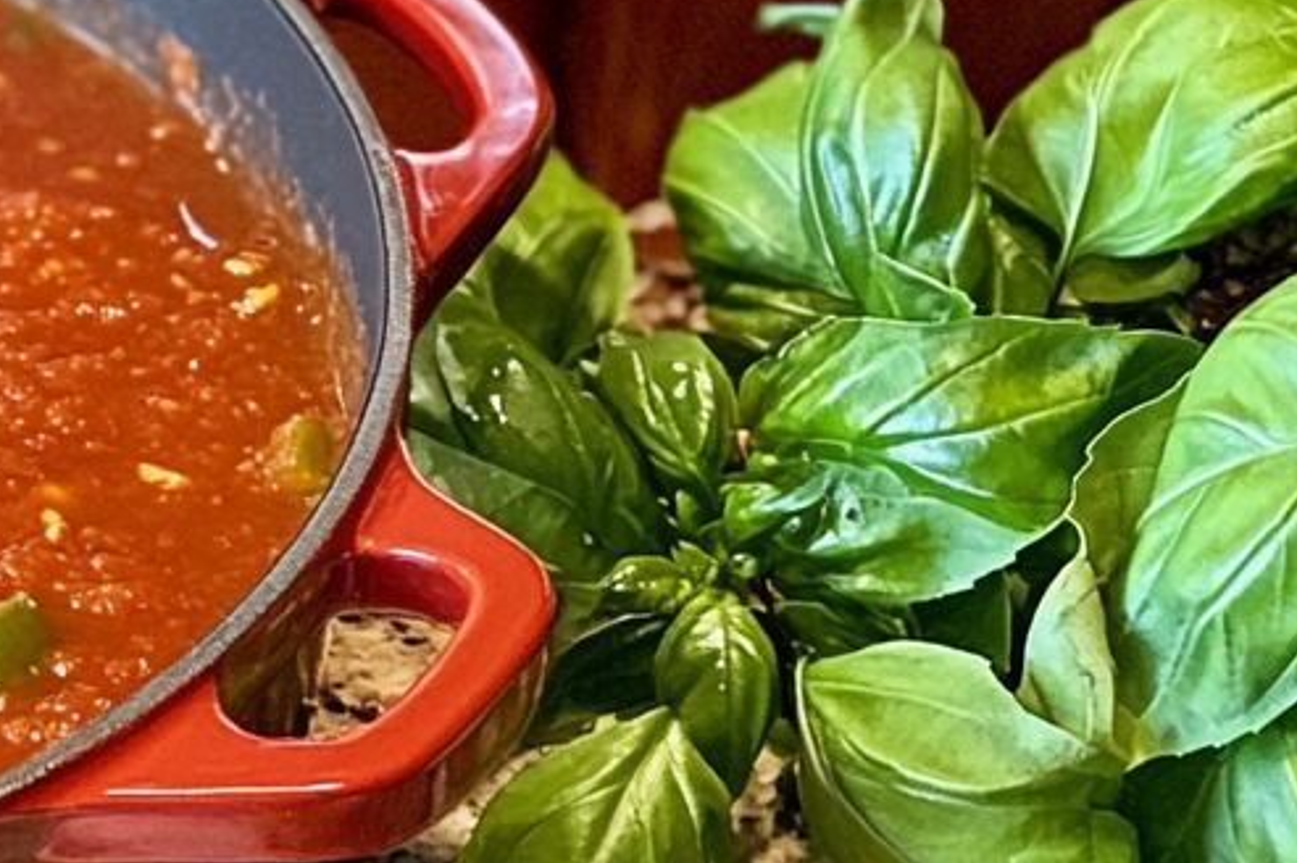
### how far away is the pot handle at column 338, row 772 from the camera in this shot
Answer in centimetres. Return JSON.
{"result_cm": 63.6}

### How far into the scene is the surface at column 132, row 830, counting from the camera? Answer in centimetres. Return JSON.
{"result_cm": 63.7}

### Work out whether the surface at column 96, row 27 or the green basil leaf at column 1016, row 856 is the more distant one. Return JSON.
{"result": "surface at column 96, row 27"}

### Guess how far the surface at column 1066, row 824 is from the lens. Answer in centimetres. Return JSON.
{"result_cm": 68.9}

